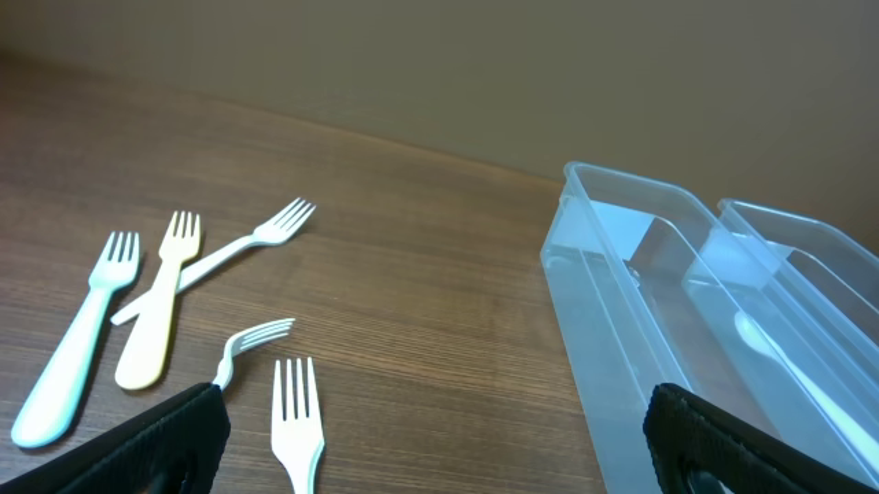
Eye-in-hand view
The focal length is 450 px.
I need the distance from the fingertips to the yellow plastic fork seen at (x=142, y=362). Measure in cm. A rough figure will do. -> 23
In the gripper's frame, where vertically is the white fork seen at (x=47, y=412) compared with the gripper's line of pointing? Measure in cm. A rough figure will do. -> down 9
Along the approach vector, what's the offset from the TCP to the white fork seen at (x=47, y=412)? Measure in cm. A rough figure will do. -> 9
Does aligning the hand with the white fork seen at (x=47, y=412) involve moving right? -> No.
